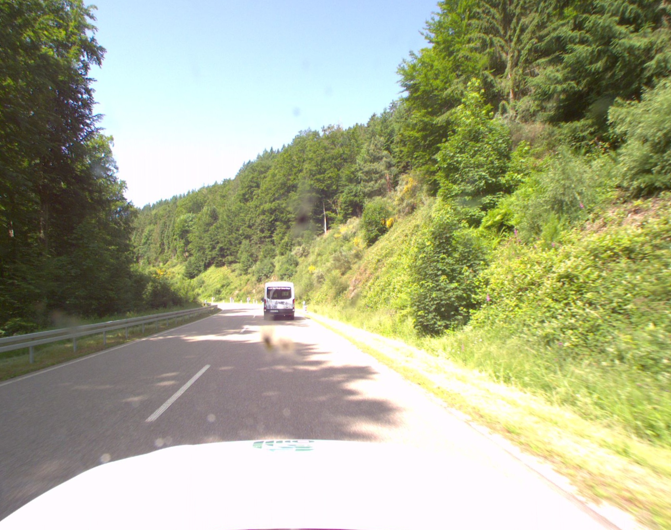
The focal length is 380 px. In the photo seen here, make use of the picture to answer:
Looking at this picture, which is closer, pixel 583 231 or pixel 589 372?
pixel 589 372

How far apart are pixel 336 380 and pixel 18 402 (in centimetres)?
512

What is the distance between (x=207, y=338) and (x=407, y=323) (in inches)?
294

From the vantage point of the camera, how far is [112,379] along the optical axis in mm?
6690

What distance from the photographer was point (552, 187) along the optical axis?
46.0 feet

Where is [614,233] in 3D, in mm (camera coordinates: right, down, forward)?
(6685, -705, 10650)

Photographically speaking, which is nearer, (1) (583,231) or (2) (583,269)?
(2) (583,269)

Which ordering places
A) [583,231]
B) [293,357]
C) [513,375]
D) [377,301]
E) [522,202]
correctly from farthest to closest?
1. [377,301]
2. [522,202]
3. [583,231]
4. [293,357]
5. [513,375]

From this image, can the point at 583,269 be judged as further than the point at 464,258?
No

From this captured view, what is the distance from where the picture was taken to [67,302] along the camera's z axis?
2049 cm

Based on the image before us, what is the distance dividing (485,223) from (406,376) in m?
12.1

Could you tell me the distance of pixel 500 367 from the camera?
26.7 feet

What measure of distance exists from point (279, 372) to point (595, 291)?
703 centimetres

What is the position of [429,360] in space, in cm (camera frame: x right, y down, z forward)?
(201, 213, 884)

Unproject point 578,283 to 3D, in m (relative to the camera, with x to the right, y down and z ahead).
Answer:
(5.24, 0.46, 9.41)

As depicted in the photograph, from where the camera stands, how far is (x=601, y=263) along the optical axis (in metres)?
10.1

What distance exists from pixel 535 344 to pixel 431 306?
4.05 metres

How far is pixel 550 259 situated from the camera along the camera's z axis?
1192 cm

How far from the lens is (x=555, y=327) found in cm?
886

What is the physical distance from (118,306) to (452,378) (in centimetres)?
2359

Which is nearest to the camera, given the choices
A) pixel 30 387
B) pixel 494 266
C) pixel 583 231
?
pixel 30 387

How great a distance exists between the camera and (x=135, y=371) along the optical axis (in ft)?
24.4

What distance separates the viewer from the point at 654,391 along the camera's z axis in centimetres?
531
